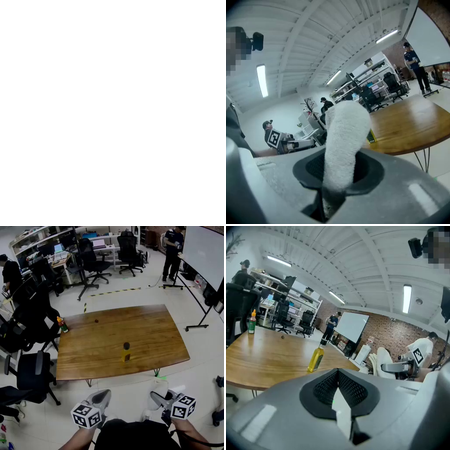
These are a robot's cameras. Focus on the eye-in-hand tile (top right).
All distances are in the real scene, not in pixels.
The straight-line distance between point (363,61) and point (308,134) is 4.5 metres.
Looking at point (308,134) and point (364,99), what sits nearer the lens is point (308,134).
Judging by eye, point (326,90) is 4.5 metres from the camera.
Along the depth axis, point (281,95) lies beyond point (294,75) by 0.3 metres.
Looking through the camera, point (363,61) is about 3.2 metres away.
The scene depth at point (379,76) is 3.6 metres.
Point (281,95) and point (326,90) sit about 2.8 metres from each other.
